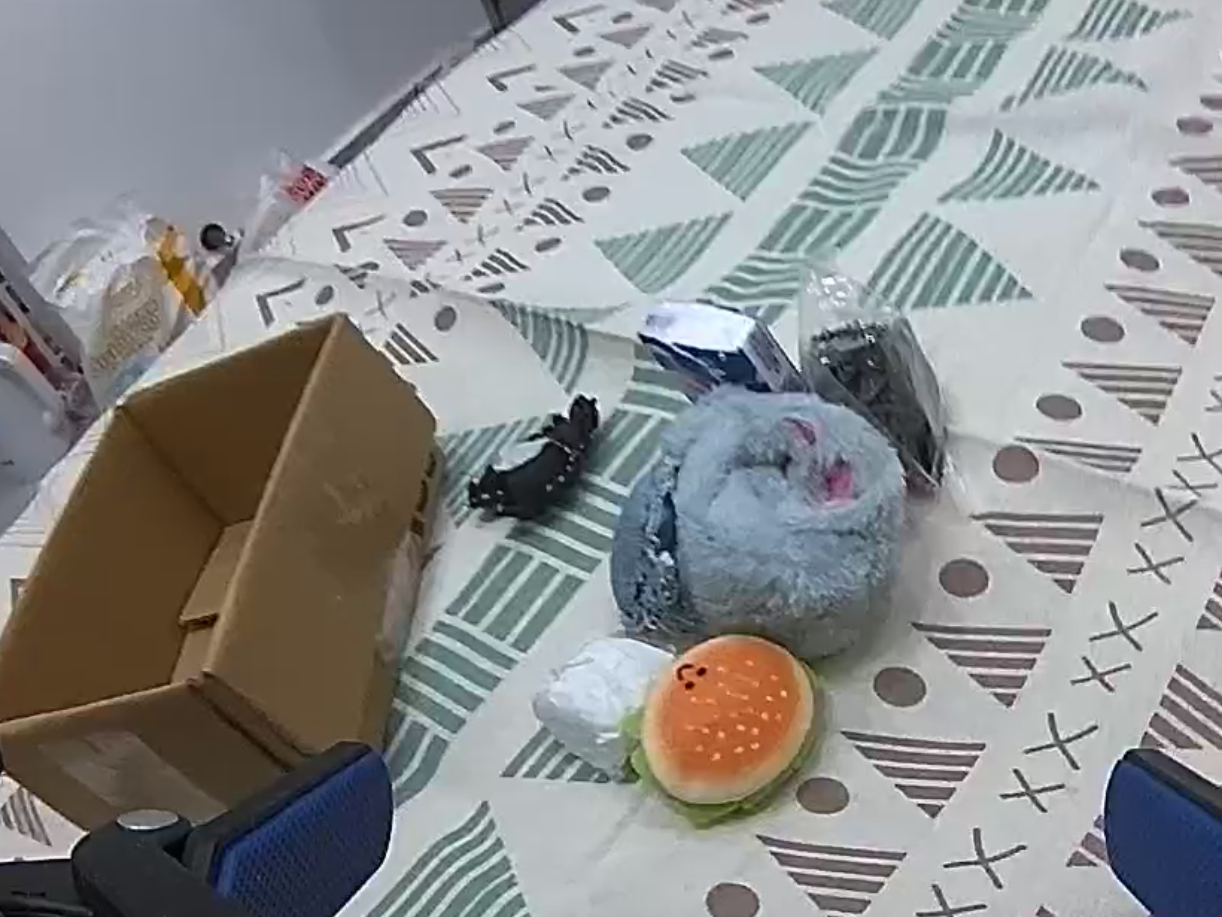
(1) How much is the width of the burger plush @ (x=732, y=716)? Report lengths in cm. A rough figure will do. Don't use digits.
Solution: five centimetres
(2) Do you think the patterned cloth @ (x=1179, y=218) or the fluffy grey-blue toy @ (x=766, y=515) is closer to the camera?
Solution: the fluffy grey-blue toy
